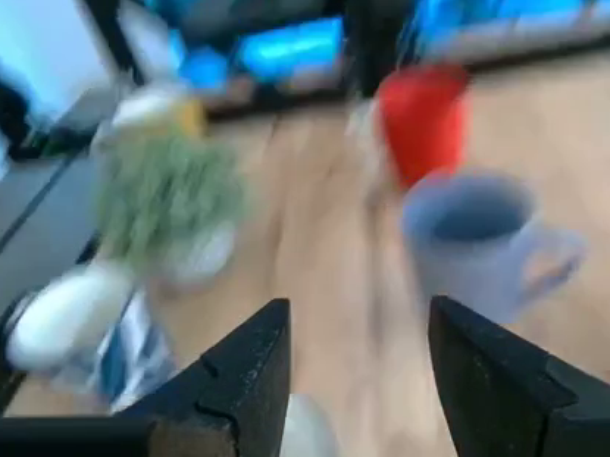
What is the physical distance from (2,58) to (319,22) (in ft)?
9.501

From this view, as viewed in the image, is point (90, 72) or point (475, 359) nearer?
point (475, 359)

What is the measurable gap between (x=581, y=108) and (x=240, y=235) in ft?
1.409

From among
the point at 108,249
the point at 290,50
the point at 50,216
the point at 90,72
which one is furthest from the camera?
the point at 90,72

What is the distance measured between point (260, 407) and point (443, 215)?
1.029 feet

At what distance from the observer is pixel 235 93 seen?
0.801 m

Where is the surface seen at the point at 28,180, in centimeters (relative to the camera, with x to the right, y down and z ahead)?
(-168.3, -29.5, 293.7)

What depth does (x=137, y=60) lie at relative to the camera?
69.3 cm

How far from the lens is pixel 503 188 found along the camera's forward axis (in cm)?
33.3

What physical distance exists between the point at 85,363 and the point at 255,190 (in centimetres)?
33.0

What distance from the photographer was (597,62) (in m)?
0.632

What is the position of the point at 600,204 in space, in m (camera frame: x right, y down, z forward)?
(0.272, -0.022, 0.429)

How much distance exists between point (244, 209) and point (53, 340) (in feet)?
0.649

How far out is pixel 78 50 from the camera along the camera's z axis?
132.83 inches

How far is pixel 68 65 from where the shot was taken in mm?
3434

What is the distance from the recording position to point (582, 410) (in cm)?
5.8

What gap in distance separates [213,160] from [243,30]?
2.156 ft

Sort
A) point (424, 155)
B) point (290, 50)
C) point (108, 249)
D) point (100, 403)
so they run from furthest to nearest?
1. point (290, 50)
2. point (424, 155)
3. point (108, 249)
4. point (100, 403)

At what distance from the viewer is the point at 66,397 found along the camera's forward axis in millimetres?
404

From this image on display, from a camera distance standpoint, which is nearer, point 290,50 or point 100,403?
point 100,403

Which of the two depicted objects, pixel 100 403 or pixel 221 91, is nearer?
pixel 100 403

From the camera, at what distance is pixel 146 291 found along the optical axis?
487 millimetres

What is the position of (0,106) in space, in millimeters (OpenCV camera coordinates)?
(-472, -189, 749)
